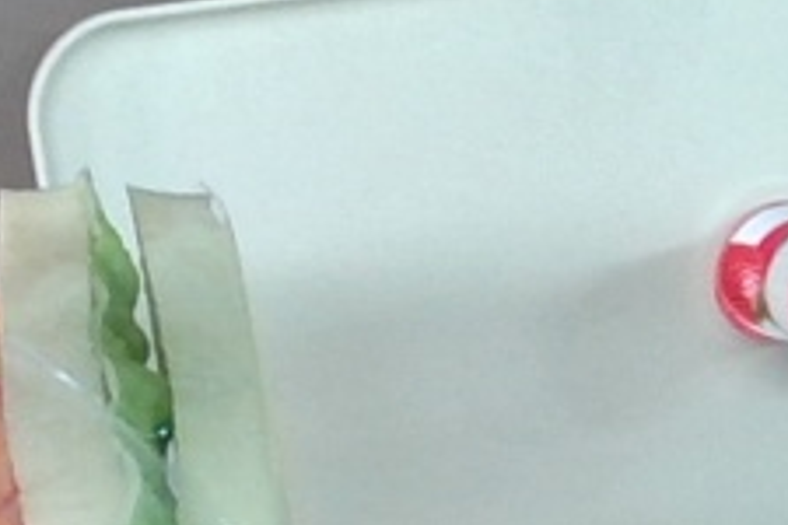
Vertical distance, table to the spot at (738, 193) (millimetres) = 0
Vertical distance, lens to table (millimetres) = 458
